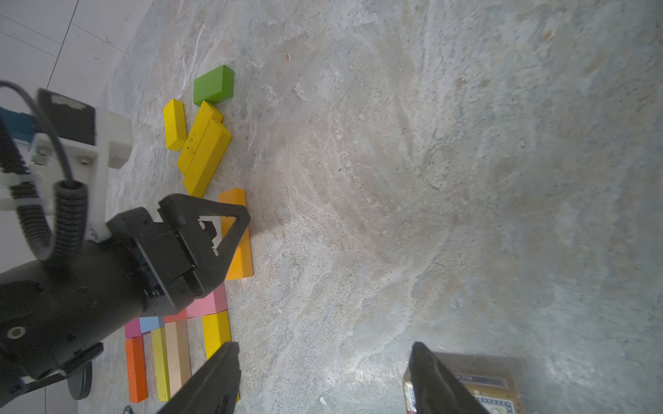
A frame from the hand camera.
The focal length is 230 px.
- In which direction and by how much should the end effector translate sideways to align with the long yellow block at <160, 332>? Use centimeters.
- About 23 cm to the left, I think.
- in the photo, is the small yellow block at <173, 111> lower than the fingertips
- No.
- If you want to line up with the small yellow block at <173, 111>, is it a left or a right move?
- Left, no doubt.
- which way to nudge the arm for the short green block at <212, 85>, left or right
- Should be left.
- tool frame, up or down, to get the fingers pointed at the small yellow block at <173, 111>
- Move the gripper up.
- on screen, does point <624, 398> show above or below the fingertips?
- In the photo, point <624, 398> is below the fingertips.
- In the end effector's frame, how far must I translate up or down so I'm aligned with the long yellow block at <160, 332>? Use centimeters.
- Move the gripper 19 cm down.
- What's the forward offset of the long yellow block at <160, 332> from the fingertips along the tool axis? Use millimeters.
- Looks like 161 mm.
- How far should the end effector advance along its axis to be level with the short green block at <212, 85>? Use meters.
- Estimated 0.25 m.
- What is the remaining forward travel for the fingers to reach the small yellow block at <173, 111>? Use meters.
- Still 0.29 m.
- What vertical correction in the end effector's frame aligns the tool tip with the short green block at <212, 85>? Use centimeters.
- Go 10 cm up.
